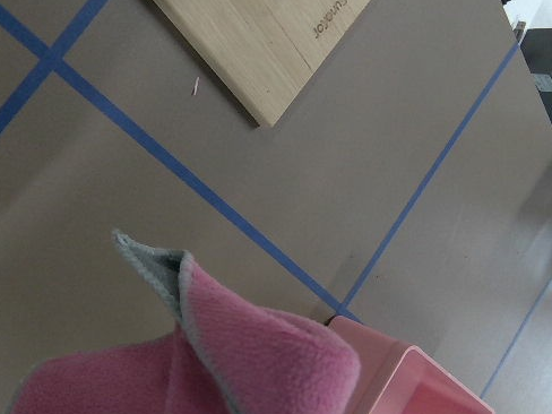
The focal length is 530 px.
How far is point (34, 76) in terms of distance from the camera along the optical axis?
0.342 meters

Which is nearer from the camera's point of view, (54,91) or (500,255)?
(54,91)

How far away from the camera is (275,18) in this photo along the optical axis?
0.430m

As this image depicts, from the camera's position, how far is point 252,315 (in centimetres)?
16.9

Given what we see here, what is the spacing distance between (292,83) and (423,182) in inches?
9.64

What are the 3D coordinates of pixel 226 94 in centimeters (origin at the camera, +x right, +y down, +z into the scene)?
(-4.1, -9.3, 43.6)

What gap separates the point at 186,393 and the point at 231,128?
1.006 feet

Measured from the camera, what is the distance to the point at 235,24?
0.409m

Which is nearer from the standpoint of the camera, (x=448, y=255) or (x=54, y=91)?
(x=54, y=91)

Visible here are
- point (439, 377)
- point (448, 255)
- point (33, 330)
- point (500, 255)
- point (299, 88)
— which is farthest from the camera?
point (500, 255)

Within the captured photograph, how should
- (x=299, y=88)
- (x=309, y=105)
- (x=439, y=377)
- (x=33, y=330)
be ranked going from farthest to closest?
(x=439, y=377), (x=309, y=105), (x=299, y=88), (x=33, y=330)

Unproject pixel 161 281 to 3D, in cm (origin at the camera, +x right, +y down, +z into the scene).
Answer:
(-4.0, 2.6, 18.2)

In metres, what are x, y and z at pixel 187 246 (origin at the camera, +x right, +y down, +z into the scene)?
(-0.076, 0.033, 0.446)

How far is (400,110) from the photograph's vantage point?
572mm

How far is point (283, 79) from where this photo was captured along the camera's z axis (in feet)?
1.474

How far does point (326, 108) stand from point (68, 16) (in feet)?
0.812

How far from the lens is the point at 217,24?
40.0cm

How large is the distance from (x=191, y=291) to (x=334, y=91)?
369mm

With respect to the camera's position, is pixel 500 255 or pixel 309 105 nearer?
pixel 309 105

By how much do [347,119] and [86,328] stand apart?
1.019 feet

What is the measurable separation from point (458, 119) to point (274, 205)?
0.279 m

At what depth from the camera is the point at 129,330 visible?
1.412 ft

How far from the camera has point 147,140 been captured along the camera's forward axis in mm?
402
